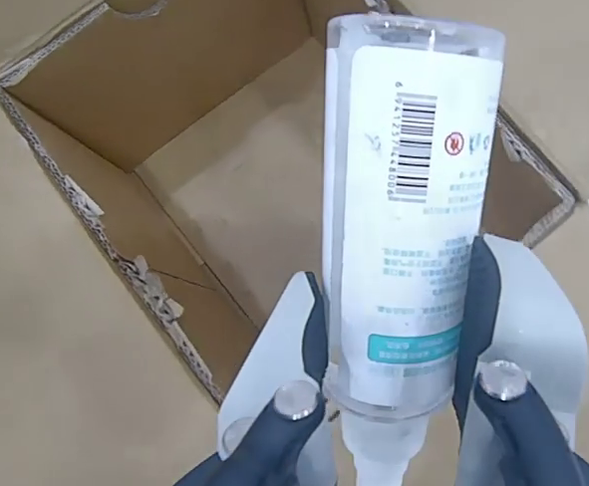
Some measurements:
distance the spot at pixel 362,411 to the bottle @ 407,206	5 cm
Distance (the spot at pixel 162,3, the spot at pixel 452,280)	35 cm
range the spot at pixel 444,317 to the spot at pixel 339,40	6 cm
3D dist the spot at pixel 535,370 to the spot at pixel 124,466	24 cm
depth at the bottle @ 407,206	10 cm
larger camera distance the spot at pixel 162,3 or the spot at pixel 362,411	the spot at pixel 162,3
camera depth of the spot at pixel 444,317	11 cm
